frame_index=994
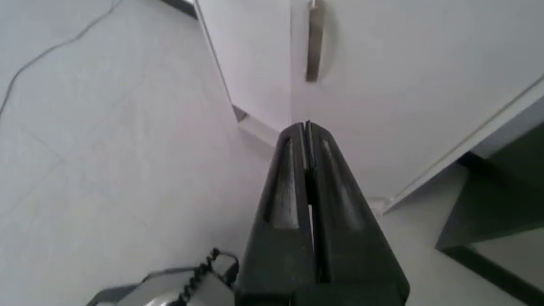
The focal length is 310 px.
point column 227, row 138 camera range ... 1.099 m
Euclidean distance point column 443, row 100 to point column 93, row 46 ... 1.423 m
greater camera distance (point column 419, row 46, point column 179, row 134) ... point column 179, row 134
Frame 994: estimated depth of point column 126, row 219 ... 1.059 m
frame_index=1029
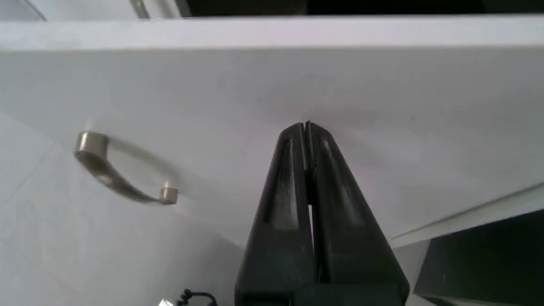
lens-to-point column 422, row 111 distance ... 0.141 m
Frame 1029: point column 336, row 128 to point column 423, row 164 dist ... 0.072 m
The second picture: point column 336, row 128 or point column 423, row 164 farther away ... point column 423, row 164
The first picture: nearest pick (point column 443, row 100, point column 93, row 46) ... point column 443, row 100
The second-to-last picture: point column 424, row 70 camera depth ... 0.390 m
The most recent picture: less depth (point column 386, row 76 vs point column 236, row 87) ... point column 386, row 76
